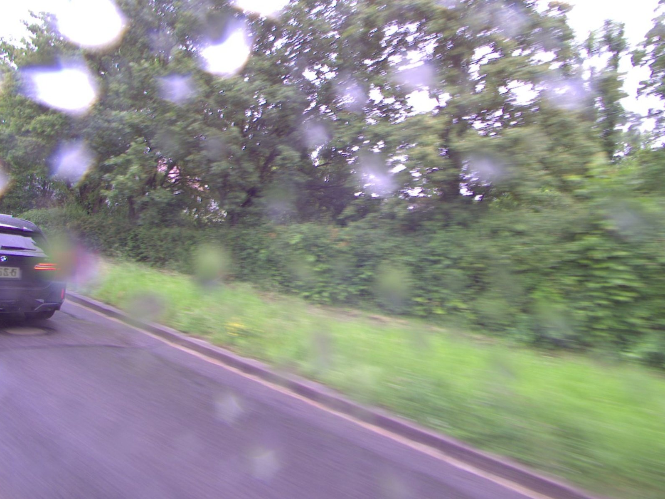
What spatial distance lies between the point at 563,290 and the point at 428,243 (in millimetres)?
3252

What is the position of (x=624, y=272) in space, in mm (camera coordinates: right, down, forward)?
(5366, 407, 7326)

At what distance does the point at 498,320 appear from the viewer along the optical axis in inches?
348

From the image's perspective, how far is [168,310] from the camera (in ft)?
23.2

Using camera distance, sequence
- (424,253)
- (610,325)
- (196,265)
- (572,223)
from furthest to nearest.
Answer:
(196,265), (424,253), (572,223), (610,325)

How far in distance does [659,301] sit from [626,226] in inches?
55.6

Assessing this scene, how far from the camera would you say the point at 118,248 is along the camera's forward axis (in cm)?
1746

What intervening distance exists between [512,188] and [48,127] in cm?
1416

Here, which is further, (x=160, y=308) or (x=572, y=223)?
(x=572, y=223)

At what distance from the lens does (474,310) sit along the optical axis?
9115 millimetres

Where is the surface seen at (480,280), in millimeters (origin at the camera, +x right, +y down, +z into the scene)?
(3546, 703, 9658)

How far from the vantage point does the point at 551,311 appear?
8426 mm

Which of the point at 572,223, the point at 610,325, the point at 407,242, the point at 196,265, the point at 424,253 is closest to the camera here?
the point at 610,325

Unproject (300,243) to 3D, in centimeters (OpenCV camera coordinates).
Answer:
(-91, -16, 1186)

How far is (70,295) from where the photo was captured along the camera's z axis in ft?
19.0

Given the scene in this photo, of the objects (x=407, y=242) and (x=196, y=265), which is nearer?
(x=407, y=242)

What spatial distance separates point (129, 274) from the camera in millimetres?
10071

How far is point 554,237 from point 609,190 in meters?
1.30

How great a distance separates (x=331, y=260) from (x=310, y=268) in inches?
28.7

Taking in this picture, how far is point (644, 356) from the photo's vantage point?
7.06 metres

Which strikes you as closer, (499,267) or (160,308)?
(160,308)

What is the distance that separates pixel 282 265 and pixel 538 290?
274 inches

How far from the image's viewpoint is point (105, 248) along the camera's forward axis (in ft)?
60.7
